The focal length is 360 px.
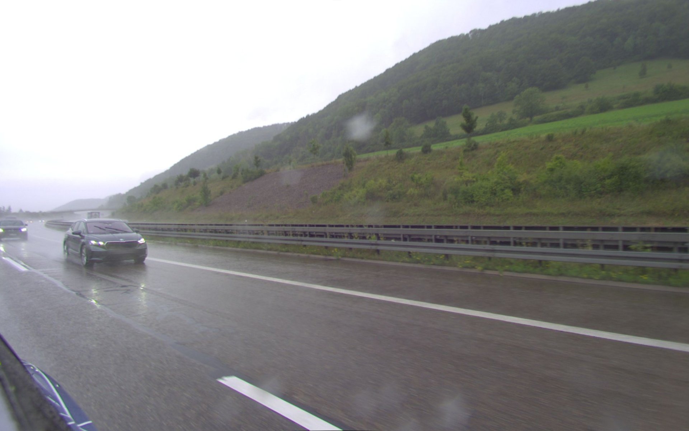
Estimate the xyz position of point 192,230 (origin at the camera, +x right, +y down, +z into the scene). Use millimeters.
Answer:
(-9852, 1082, 24076)

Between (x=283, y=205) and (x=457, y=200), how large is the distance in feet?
106

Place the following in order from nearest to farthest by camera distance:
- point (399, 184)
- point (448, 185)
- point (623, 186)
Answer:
point (623, 186)
point (448, 185)
point (399, 184)

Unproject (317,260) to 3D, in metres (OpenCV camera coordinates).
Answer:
(-0.89, 1.84, 14.55)

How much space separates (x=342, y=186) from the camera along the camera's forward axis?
184 ft

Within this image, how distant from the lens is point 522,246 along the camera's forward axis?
367 inches

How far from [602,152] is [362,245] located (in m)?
34.3

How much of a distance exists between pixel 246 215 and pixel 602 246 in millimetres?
58104

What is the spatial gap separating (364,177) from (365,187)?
7.64 metres

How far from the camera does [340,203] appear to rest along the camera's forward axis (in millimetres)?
49402

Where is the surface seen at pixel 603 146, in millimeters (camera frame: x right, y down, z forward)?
(26702, -6725, 36210)

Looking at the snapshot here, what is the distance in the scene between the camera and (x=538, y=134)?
45.4 m

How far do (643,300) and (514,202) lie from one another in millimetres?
26345

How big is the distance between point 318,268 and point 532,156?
115 feet

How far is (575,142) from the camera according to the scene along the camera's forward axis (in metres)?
39.3

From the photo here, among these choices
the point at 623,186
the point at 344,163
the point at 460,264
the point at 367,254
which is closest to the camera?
the point at 460,264

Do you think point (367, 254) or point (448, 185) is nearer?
point (367, 254)

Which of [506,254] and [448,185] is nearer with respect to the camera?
[506,254]

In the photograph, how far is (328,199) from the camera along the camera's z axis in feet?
168

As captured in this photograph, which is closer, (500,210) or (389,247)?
(389,247)

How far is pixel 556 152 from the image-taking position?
3901 centimetres

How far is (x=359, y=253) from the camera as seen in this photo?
13.5m

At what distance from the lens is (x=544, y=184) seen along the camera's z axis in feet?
108
